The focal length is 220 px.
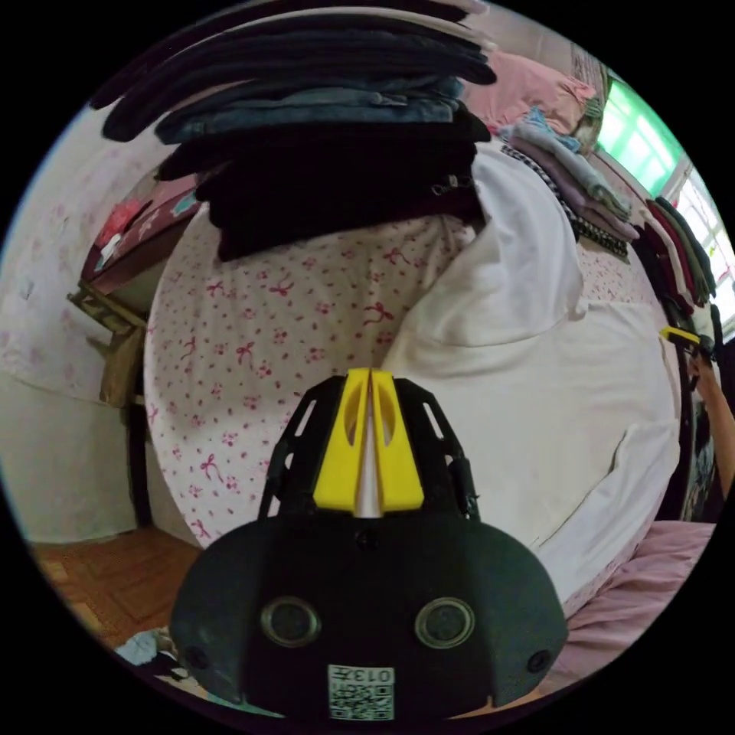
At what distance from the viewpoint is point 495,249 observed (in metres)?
0.234

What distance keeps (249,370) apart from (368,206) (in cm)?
25.2

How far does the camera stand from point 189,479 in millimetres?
183

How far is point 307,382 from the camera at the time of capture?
0.211 m

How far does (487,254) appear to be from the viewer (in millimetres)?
236

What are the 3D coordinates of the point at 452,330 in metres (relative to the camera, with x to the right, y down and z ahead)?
(0.090, -0.046, 0.222)

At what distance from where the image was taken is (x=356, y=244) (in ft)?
0.833

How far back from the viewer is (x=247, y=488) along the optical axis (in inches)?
7.24

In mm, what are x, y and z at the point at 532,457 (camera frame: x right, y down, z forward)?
(177, 92, 182)

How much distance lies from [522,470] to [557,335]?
18.3cm

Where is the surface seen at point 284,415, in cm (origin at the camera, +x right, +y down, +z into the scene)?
(-8.5, 4.3, 20.3)

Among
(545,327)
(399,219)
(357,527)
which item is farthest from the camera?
(399,219)

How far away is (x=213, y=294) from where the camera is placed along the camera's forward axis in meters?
0.242

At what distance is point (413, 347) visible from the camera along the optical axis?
218 millimetres

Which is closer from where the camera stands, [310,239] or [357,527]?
[357,527]

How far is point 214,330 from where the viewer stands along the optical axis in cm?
22.8

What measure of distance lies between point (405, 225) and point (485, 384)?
23.8cm

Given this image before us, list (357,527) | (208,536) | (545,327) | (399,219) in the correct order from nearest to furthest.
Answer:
1. (357,527)
2. (208,536)
3. (545,327)
4. (399,219)

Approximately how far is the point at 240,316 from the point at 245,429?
13.5 cm

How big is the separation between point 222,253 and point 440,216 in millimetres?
324

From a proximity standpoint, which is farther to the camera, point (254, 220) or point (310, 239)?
point (310, 239)

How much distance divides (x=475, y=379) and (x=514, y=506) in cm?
14.6
